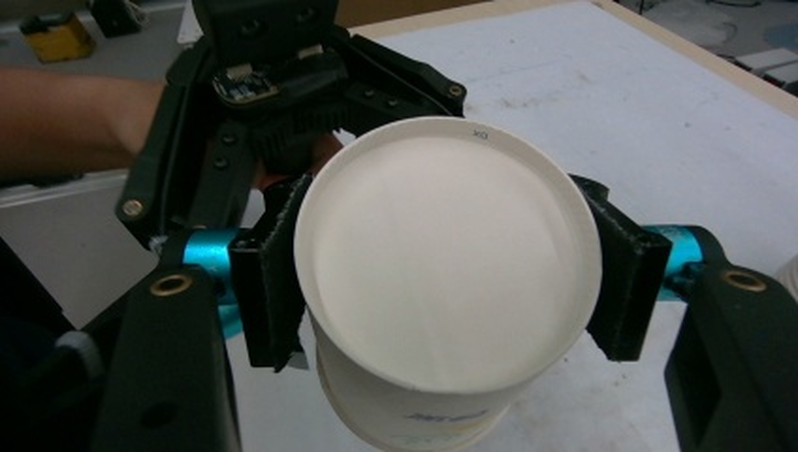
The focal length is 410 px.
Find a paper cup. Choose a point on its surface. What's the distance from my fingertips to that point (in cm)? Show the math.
Where the fingertips would meet: pixel (431, 249), depth ≈ 11.2 cm
Paper cup: pixel (446, 249), depth ≈ 8.3 cm
Ahead = object depth - fingertip depth = 8.3 - 11.2 = -2.9 cm
Right of the fingertips ≈ 0.1 cm
Down from the fingertips ≈ -0.2 cm
Total distance = sqrt(ahead^2 + right^2 + down^2) = sqrt((-2.9)^2 + 0.1^2 + (-0.2)^2) = 2.9 cm
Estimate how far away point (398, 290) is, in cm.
8.0
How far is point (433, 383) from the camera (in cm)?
7.2
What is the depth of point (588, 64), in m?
0.436
